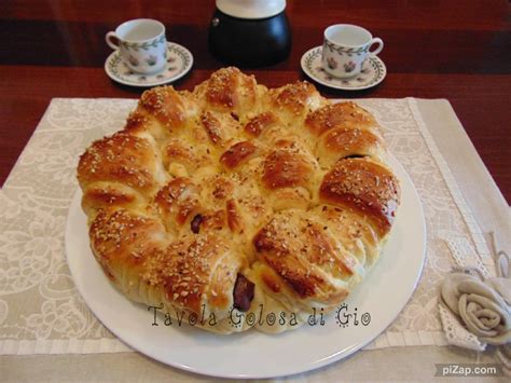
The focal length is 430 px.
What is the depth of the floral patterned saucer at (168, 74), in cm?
62.1
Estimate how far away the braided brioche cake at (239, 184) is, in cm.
35.6
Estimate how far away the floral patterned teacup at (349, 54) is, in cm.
60.6
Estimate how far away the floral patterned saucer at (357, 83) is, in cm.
62.5
